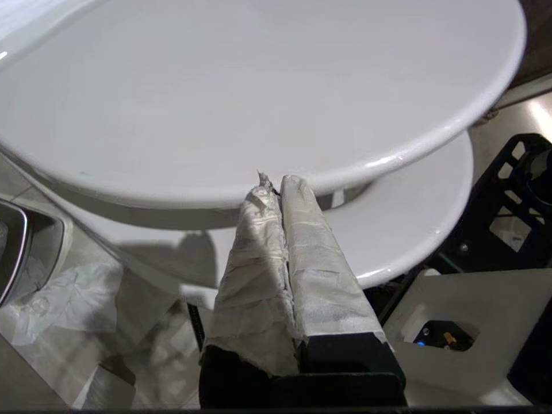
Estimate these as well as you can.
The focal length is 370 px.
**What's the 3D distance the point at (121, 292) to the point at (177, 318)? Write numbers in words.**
fifteen centimetres

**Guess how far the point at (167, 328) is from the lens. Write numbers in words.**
eighty-five centimetres

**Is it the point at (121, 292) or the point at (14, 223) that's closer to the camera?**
the point at (14, 223)

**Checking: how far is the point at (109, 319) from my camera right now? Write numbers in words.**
eighty-one centimetres

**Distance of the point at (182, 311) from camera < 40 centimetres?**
no

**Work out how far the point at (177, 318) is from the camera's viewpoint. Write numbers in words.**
eighty-seven centimetres

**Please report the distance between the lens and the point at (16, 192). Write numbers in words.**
seventy-nine centimetres

